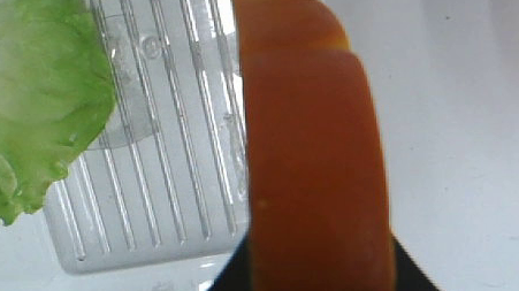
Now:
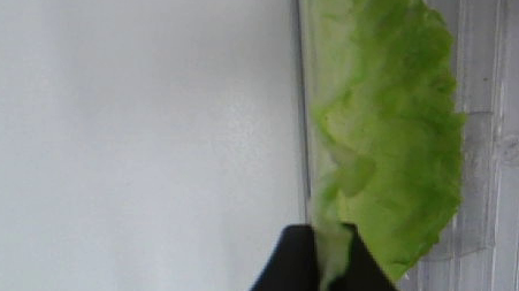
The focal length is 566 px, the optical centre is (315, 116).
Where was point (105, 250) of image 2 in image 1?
out of view
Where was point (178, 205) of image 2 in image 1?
out of view
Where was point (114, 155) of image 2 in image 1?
out of view
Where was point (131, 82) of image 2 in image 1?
out of view
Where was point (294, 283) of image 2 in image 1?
on the gripper
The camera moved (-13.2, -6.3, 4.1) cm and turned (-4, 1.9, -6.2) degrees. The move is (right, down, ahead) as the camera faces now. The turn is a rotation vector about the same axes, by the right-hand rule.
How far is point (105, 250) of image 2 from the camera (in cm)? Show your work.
In image 1: out of view, so can't triangulate
Estimated depth ≈ 18.9 cm
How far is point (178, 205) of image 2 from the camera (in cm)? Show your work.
In image 1: out of view, so can't triangulate
Estimated depth ≈ 18.4 cm
